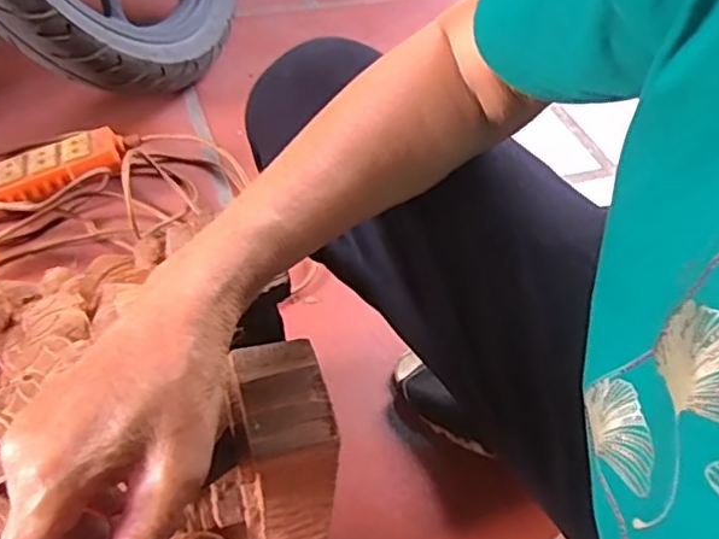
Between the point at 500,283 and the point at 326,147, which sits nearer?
the point at 326,147

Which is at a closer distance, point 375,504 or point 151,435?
point 151,435

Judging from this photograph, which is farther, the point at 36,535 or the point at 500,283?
the point at 500,283

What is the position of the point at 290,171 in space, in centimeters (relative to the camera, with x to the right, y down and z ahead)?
(-3.3, -4.7, 32.7)

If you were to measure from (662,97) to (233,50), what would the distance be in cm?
91.6

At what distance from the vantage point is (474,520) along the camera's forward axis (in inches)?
23.90

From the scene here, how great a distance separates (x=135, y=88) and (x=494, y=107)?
634mm

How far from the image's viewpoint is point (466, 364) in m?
0.430

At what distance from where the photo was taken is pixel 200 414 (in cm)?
26.6

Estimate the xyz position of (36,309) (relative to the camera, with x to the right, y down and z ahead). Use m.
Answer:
(-0.192, 0.024, 0.406)

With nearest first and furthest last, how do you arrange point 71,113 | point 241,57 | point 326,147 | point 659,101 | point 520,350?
point 659,101 < point 326,147 < point 520,350 < point 71,113 < point 241,57

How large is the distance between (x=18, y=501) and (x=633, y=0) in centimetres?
29.4

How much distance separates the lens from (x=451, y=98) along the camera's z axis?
0.363 metres

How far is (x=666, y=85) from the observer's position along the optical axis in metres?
0.265

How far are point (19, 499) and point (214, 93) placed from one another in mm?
844

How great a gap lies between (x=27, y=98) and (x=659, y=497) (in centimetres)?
91.7

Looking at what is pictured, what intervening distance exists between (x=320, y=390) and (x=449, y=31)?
7.88 inches

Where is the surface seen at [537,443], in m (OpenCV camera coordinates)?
(0.107, 0.104, 0.412)

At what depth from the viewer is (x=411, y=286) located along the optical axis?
0.433 meters

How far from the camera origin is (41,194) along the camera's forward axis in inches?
30.33

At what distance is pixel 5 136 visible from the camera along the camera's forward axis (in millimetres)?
893

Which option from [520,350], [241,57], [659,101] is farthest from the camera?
[241,57]

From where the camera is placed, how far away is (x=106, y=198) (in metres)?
0.809
